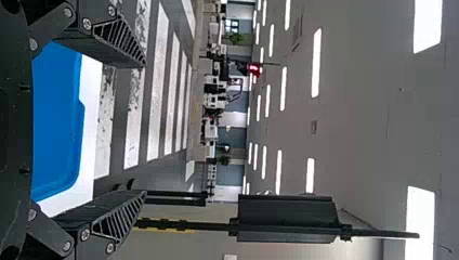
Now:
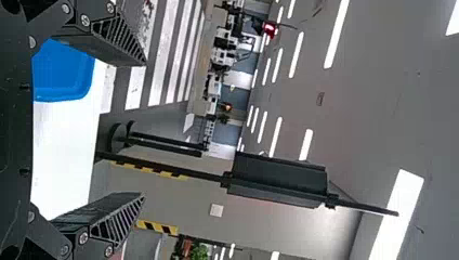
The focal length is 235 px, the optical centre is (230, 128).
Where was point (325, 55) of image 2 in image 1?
[310, 85]
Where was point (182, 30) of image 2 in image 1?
[172, 84]
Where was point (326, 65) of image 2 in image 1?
[313, 94]
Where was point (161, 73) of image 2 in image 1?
[157, 127]
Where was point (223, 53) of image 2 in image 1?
[214, 97]
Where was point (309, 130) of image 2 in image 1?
[310, 159]
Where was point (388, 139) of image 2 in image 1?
[388, 156]
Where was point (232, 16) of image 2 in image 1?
[217, 63]
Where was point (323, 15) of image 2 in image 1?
[301, 49]
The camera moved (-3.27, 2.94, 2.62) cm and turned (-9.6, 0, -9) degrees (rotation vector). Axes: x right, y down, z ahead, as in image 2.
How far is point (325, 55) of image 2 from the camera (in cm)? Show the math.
In image 1: (310, 85)
Lens distortion: small
Without the rotation = (310, 85) rotated by (9.6, 0, 9) degrees = (322, 57)
Parallax in x = 322 - 325 = -3 px, too small to triangulate
Depth ≈ 425.8 cm
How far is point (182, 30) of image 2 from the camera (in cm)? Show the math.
In image 1: (172, 84)
Lens distortion: small
Without the rotation = (172, 84) rotated by (9.6, 0, 9) degrees = (180, 32)
Parallax in x = 180 - 182 = -2 px, too small to triangulate
Depth ≈ 392.3 cm
